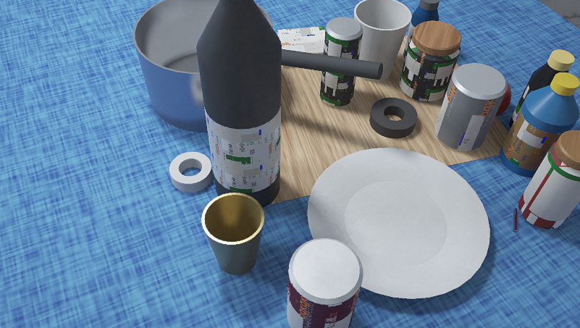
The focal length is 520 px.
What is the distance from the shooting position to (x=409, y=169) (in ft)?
2.39

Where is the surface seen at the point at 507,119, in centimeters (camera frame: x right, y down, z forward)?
(33.9, -6.9, 81.6)

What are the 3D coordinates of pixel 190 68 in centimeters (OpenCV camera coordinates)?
(-16.6, -15.9, 87.1)

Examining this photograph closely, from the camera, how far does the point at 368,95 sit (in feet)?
2.77

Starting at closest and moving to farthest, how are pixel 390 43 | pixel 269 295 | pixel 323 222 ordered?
pixel 269 295 < pixel 323 222 < pixel 390 43

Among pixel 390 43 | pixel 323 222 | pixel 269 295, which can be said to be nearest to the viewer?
pixel 269 295

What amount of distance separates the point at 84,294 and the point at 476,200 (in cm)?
50.2

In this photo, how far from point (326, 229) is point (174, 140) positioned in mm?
269

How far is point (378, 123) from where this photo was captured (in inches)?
30.55

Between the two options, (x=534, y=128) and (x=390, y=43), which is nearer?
(x=534, y=128)

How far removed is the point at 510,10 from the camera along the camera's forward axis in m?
1.01

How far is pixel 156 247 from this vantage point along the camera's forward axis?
65.4cm

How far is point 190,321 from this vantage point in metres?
0.59

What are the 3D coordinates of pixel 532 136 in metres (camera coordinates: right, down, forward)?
(0.319, -0.036, 0.688)

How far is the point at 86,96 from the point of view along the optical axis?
829 mm

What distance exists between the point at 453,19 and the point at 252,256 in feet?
2.11

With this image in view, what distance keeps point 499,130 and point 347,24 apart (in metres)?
0.29

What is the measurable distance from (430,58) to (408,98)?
8.9cm

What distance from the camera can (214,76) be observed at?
20.66 inches

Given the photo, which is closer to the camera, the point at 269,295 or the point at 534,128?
the point at 269,295

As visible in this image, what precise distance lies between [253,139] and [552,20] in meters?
0.72

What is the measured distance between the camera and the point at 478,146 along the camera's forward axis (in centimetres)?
76.7
